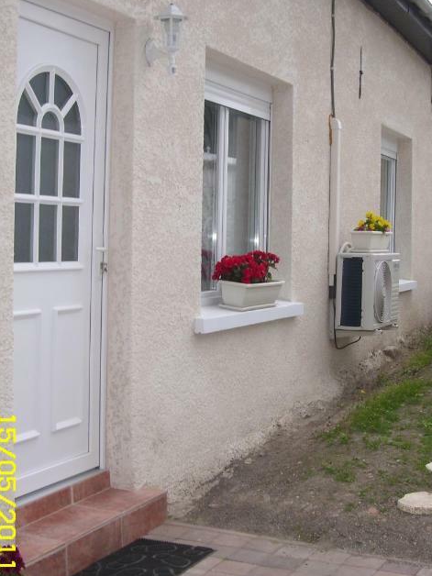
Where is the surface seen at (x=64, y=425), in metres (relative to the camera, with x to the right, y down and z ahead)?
(-0.77, 0.70, 3.99)

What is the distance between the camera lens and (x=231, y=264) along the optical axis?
204 inches

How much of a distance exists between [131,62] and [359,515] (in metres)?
2.74

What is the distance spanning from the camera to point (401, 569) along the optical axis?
3.60m

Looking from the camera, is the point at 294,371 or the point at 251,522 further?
the point at 294,371

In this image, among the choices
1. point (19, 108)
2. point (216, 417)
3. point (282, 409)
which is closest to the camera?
point (19, 108)

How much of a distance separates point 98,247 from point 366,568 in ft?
6.90

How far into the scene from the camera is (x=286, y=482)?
4.74 metres

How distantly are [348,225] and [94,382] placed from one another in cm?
370

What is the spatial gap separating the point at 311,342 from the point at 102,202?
9.10 ft

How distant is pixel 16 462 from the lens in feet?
12.0

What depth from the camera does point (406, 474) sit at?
4.65 m

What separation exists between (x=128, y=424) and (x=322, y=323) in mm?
2809

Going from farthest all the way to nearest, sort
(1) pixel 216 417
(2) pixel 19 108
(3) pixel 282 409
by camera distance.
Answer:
(3) pixel 282 409
(1) pixel 216 417
(2) pixel 19 108

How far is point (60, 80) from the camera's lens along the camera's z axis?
391 centimetres

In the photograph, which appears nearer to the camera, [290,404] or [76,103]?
[76,103]

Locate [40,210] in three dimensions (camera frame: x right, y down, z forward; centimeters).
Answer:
(-86, -38, 383)

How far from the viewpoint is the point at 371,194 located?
7.66 metres

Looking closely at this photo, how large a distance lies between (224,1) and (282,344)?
250 cm

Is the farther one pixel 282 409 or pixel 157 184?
pixel 282 409

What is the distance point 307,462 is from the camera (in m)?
5.03

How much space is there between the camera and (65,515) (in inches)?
151

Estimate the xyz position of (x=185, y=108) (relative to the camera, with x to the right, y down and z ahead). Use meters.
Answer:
(-0.18, -1.06, 4.55)
